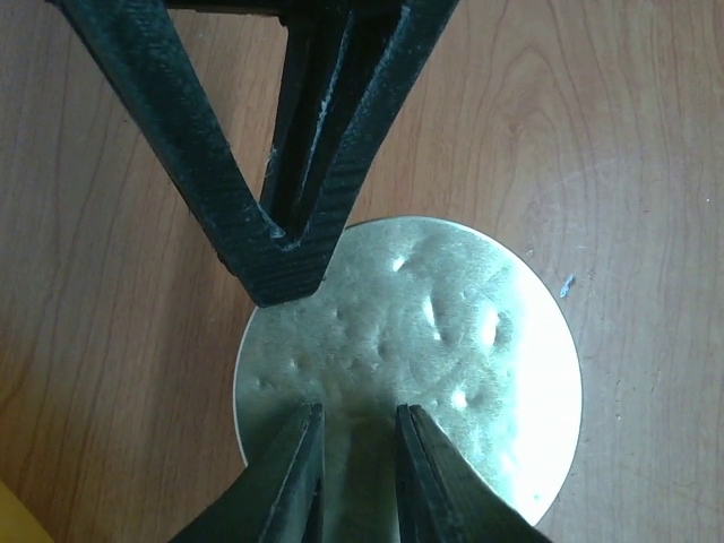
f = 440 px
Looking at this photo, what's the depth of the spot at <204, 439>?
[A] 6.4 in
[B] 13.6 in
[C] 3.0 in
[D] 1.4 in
A
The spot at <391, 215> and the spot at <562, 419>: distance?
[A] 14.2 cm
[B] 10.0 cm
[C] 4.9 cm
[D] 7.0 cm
B
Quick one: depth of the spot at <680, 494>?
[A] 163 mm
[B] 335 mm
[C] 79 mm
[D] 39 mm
A
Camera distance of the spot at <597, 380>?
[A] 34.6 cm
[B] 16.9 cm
B
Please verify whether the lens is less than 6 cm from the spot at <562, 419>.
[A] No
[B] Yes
A
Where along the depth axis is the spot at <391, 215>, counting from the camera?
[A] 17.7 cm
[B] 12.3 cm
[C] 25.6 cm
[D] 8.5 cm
A
